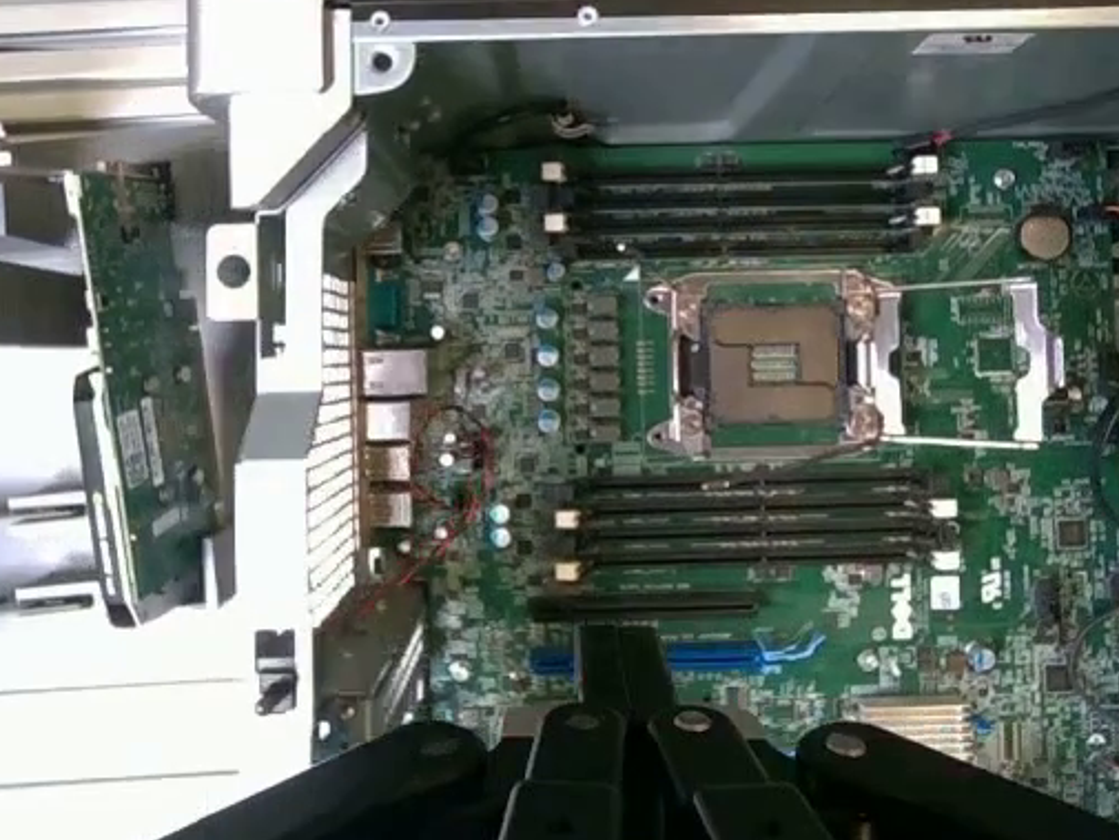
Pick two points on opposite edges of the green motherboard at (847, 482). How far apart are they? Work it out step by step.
Real span ≈ 27.5 cm
Endpoints: (415, 488), (1087, 480)
Span in pixels = sqrt((1087 - 415)^2 + (488 - 480)^2) = 672 px
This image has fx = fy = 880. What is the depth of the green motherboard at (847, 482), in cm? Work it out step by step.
Distance = focal length * real span / span in pixels = 880 * 27.5 / 672 = 36.0 cm
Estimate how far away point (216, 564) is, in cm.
33.5
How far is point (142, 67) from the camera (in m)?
0.38
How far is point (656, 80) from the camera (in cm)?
28.1
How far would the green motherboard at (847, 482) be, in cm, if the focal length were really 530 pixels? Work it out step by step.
Distance = focal length * real span / span in pixels = 530 * 27.5 / 672 = 21.7 cm
